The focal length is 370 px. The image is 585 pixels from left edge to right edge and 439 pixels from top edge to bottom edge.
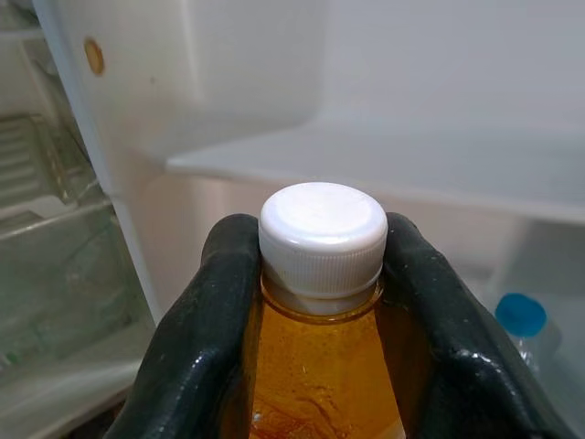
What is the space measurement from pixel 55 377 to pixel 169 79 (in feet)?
1.498

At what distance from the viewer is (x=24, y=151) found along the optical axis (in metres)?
0.423

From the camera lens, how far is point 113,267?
1.553 feet

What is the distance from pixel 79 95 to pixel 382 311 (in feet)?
0.494

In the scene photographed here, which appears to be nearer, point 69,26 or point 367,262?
point 367,262

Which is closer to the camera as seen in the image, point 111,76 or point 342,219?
point 342,219

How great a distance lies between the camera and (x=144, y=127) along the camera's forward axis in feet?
0.600

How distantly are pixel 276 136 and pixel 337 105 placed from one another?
37 millimetres

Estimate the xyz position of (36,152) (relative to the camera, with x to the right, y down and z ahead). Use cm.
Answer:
(-29.8, -7.2, 43.0)

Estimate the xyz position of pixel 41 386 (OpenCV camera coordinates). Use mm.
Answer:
(-313, 214, 462)

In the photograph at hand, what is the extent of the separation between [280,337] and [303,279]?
0.055 ft

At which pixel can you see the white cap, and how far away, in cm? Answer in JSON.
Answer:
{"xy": [324, 233], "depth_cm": 7.2}

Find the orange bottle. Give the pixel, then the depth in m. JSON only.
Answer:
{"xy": [320, 384], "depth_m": 0.087}

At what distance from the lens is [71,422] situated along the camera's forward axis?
0.444 m

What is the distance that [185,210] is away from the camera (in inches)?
9.05

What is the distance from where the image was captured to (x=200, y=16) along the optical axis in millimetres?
189

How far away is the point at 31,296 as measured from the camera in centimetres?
43.3

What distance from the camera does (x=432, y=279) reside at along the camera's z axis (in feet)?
0.218

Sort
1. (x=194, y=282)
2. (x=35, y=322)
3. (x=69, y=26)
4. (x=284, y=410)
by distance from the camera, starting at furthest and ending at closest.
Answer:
(x=35, y=322)
(x=69, y=26)
(x=284, y=410)
(x=194, y=282)

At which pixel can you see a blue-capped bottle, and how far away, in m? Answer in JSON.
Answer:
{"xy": [521, 315], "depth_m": 0.230}
